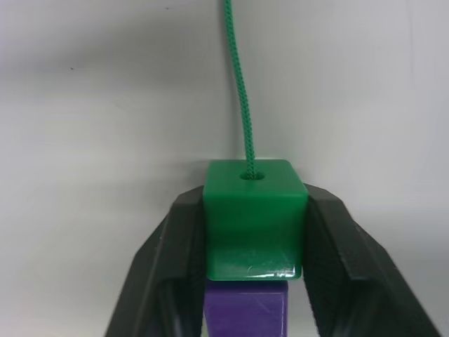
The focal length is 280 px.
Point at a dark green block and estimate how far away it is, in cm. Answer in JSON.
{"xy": [254, 224], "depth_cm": 7.6}
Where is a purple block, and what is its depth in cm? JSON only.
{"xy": [245, 316], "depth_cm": 9.0}
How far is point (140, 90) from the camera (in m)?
0.089
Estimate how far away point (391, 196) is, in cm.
9.6
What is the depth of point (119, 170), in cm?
10.0
